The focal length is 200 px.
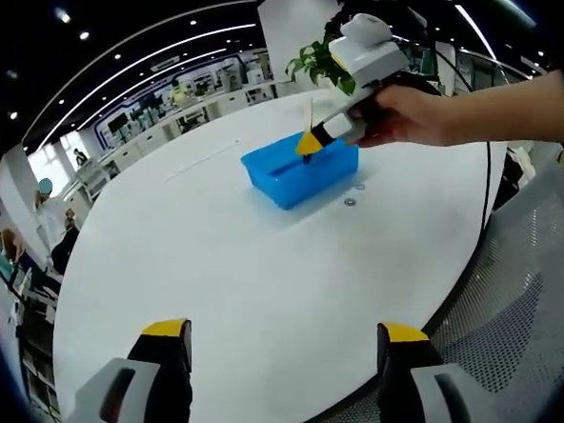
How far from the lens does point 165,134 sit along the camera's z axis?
6.699 ft

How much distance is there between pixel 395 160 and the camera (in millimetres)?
327

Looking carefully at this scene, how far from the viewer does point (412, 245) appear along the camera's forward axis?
0.628 ft

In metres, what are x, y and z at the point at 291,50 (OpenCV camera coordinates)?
(0.110, -2.241, 2.130)

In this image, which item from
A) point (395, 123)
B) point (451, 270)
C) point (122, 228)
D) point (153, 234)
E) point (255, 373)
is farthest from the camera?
point (122, 228)

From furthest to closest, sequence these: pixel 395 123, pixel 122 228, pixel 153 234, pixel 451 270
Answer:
1. pixel 122 228
2. pixel 153 234
3. pixel 395 123
4. pixel 451 270

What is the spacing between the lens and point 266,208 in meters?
0.29

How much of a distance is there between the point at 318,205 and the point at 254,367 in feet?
0.70

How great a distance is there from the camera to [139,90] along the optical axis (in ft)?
10.82

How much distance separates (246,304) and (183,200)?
0.890ft

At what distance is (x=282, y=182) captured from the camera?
0.25 meters

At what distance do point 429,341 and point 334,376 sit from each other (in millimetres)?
92

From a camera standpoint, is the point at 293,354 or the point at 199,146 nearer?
the point at 293,354

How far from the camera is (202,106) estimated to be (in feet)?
7.23

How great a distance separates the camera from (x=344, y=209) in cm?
25.8

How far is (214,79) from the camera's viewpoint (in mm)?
4079

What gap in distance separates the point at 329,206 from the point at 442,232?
159 millimetres

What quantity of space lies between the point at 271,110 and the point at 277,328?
85.5 centimetres

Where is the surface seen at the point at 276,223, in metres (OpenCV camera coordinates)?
(-0.007, 0.016, 0.265)

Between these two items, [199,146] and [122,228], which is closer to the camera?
[122,228]

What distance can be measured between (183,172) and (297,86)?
9.034 ft

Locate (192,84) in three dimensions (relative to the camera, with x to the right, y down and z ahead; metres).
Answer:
(-2.197, -3.176, 3.883)

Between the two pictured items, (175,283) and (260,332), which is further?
(175,283)
